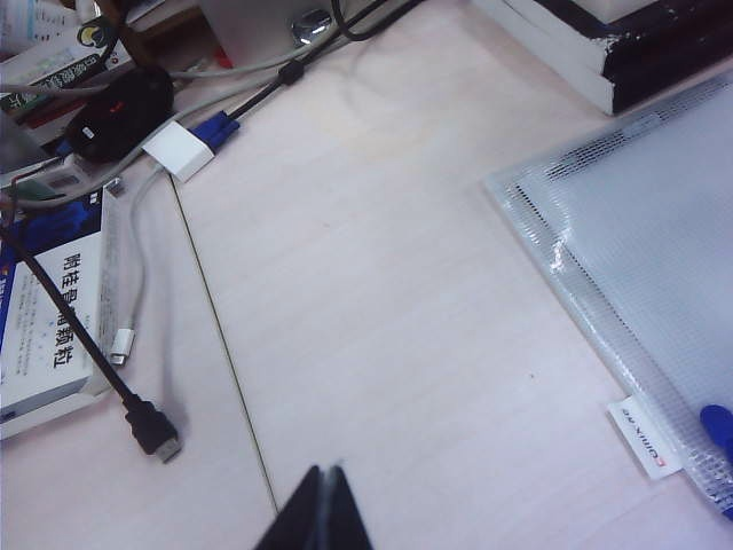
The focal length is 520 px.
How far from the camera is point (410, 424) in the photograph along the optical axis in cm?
29.5

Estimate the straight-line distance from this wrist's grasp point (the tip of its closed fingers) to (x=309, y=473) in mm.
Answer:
213

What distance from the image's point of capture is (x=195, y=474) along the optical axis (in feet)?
1.01

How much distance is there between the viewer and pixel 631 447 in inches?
10.31

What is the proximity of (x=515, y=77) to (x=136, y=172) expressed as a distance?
341mm

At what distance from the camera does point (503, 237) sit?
0.34 m

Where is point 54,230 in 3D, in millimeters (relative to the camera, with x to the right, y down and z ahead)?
(-261, -37, 423)

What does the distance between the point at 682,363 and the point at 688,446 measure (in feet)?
0.14

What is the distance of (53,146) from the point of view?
1.633 ft

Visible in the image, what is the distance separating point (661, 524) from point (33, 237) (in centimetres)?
47.3

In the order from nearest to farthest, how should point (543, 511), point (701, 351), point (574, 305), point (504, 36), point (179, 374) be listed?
1. point (543, 511)
2. point (701, 351)
3. point (574, 305)
4. point (179, 374)
5. point (504, 36)

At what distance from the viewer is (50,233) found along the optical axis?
42.3 cm

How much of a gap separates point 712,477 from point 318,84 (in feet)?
1.37

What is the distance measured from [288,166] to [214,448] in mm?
230

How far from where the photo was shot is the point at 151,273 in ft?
1.33

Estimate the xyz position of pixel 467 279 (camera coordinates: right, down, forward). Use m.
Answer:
(0.059, 0.002, 0.336)

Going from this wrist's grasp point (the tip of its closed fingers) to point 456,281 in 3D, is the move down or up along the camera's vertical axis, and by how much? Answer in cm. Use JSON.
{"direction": "up", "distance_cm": 3.5}

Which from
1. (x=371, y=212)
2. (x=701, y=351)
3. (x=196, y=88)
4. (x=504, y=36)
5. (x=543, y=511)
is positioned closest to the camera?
(x=543, y=511)

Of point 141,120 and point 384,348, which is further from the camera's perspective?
point 141,120

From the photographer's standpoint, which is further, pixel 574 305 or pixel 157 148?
pixel 157 148

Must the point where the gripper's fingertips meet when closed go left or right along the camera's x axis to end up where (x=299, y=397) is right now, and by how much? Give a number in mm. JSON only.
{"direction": "left", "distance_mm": 38}

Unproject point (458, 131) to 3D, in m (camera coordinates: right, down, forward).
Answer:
(0.065, -0.114, 0.408)

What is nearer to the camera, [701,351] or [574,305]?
[701,351]

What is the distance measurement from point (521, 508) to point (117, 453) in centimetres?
24.5

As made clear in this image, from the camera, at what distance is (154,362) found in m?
0.36

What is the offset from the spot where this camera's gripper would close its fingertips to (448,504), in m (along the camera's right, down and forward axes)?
(0.046, 0.079, 0.173)

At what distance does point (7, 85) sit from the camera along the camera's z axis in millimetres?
452
